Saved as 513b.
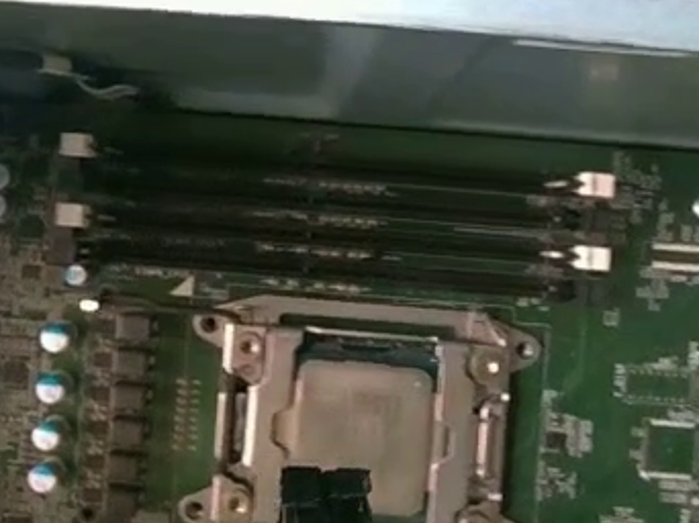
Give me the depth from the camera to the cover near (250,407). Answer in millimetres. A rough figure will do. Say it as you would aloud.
Two hundred thirty-nine millimetres
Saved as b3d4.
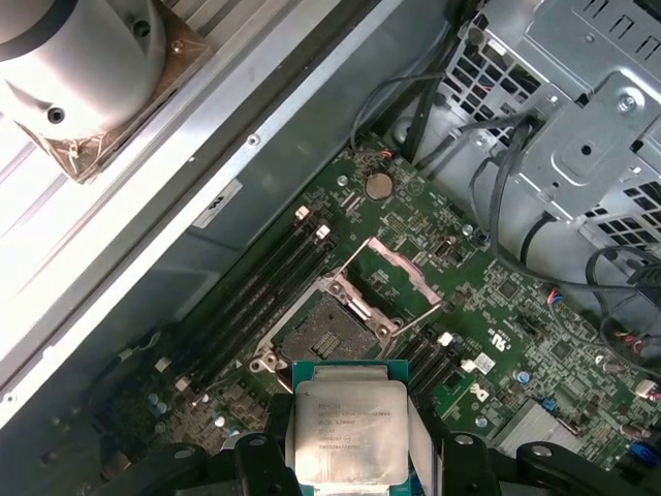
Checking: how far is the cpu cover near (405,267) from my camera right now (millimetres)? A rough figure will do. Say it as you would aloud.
Three hundred five millimetres
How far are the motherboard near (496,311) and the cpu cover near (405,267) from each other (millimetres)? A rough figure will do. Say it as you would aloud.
Seventy-five millimetres
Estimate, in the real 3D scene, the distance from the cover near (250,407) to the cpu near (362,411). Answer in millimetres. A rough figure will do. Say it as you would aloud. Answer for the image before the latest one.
Thirty-two millimetres
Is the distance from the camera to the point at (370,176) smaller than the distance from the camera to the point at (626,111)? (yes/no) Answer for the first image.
No
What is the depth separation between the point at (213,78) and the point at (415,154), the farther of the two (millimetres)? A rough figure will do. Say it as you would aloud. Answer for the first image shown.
Forty-one millimetres
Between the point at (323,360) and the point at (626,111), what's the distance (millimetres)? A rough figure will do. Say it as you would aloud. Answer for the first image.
One hundred six millimetres
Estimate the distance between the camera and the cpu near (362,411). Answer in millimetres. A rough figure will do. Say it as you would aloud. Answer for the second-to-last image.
Two hundred forty millimetres
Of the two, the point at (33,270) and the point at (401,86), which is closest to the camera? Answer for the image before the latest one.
The point at (401,86)
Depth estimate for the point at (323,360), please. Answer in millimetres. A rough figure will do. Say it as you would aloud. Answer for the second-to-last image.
Two hundred thirty-eight millimetres
